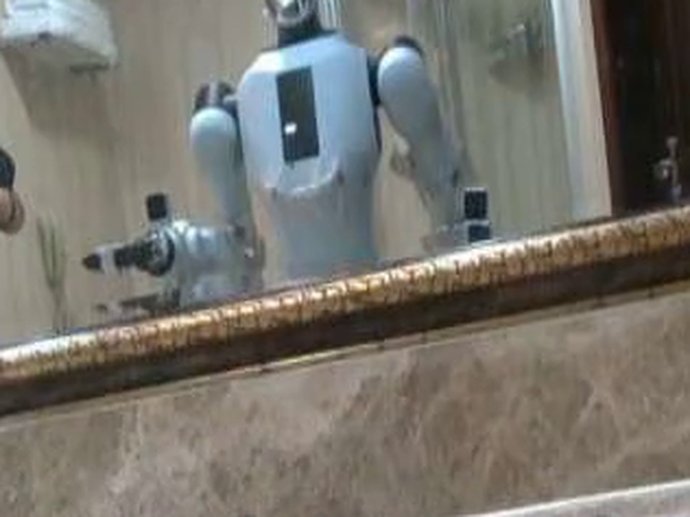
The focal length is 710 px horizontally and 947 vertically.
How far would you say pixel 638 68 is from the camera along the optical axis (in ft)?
5.427

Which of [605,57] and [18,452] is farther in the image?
[605,57]

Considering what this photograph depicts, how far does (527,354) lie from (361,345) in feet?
0.481

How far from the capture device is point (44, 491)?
2.265 ft

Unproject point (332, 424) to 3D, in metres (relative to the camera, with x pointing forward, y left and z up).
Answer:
(0.640, 0.010, -0.113)

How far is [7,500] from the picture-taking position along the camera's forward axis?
69.7 centimetres

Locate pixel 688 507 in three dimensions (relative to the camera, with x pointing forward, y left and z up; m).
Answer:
(0.545, -0.277, -0.150)

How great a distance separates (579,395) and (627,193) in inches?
46.66

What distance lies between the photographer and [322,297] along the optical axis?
61.8 cm

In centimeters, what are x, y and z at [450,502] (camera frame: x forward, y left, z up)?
(62.3, -9.5, -16.5)

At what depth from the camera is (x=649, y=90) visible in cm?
165.2

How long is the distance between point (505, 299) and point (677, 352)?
5.92 inches

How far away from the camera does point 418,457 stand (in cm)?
62.8

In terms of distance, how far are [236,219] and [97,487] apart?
0.959 m

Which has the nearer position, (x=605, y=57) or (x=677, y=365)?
(x=677, y=365)

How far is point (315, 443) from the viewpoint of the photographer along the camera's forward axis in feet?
2.111

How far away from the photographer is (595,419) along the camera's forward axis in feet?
1.967

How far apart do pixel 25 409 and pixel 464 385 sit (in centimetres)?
41.8

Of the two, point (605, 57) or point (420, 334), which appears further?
point (605, 57)

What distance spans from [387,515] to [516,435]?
128mm

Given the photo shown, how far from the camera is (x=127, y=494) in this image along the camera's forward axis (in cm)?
67.6
